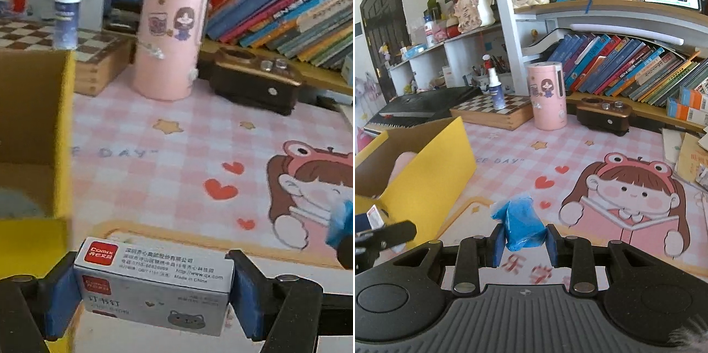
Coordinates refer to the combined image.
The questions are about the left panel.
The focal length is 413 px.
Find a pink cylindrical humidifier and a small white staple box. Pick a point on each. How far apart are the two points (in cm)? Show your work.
Pink cylindrical humidifier: pixel (168, 37), depth ≈ 50.1 cm
Small white staple box: pixel (155, 291), depth ≈ 12.2 cm
Difference in the image plane ≈ 19.5 cm
Depth difference = 50.1 - 12.2 = 37.9 cm
Distance = √(difference in the image plane² + depth difference²) = √(19.5² + 37.9²) = 42.6 cm
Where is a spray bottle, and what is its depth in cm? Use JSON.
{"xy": [65, 7], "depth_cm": 49.5}
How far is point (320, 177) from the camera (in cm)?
44.2
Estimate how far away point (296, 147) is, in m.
0.497
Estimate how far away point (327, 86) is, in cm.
62.5
